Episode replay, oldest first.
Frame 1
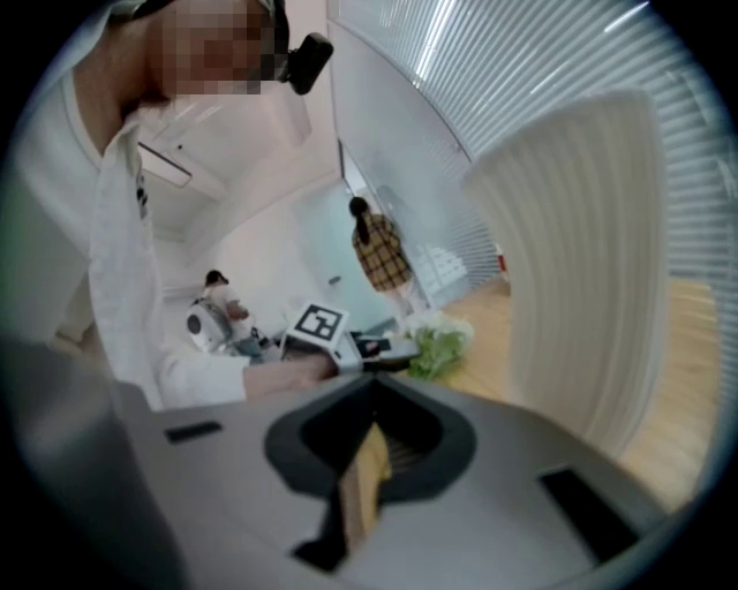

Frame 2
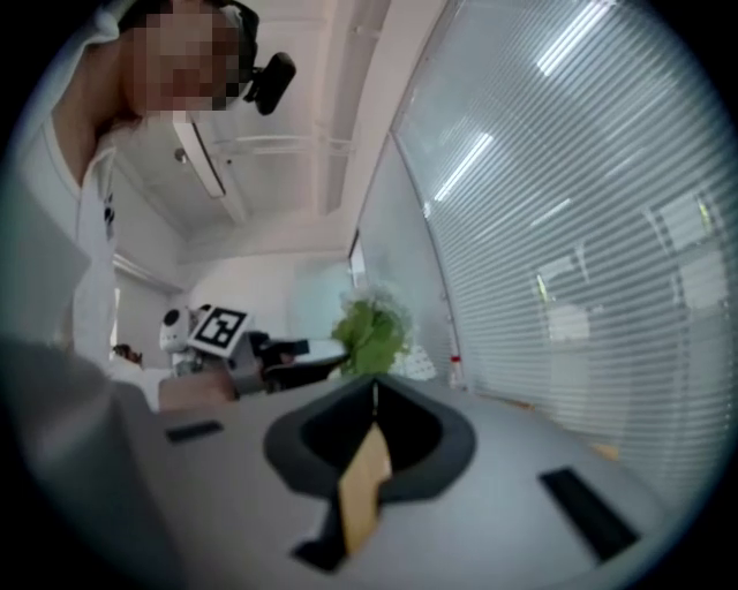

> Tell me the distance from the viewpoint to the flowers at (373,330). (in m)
0.206
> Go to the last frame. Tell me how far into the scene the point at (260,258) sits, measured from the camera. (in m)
2.418
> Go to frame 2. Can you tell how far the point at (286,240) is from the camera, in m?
2.650
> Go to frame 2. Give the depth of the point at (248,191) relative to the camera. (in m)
2.193
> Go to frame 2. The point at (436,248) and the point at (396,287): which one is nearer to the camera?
point at (436,248)
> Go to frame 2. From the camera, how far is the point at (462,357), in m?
0.612
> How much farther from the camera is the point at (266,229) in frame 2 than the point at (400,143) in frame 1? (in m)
1.913
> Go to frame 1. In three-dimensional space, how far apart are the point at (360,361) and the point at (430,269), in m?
1.110
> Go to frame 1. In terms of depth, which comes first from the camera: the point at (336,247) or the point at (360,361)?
point at (360,361)
